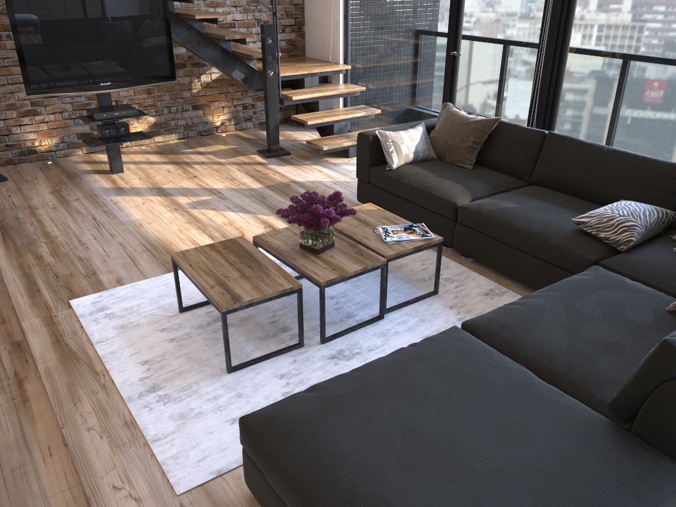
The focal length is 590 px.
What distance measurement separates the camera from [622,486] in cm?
164

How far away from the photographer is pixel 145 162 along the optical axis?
18.4 ft

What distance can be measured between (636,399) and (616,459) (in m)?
0.21

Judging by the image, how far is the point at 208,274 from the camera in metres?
2.78

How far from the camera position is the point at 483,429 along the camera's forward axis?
182 centimetres

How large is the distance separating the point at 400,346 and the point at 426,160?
1.94 meters

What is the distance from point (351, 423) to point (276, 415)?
0.25 metres

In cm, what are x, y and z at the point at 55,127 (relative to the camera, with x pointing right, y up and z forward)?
(-270, 129, 559)

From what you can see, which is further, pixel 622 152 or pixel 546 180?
pixel 546 180

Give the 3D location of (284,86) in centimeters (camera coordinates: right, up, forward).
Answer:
(-57, 190, 630)

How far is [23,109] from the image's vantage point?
5.37 metres

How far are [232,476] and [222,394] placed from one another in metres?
0.47

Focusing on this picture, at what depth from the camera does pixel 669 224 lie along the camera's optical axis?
320 cm

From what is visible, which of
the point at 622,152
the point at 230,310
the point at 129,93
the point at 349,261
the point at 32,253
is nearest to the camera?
the point at 230,310

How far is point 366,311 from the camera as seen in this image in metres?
3.16

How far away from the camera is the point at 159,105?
19.9 feet

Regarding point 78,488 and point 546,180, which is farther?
point 546,180

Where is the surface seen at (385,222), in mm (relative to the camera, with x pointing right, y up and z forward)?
(275, 232, 3362)

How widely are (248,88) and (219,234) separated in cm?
260

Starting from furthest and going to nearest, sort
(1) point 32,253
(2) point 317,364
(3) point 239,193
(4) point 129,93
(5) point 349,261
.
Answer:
(4) point 129,93 → (3) point 239,193 → (1) point 32,253 → (5) point 349,261 → (2) point 317,364

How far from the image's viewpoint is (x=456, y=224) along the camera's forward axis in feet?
12.2

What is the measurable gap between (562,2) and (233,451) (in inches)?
146

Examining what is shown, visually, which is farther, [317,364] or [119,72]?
[119,72]
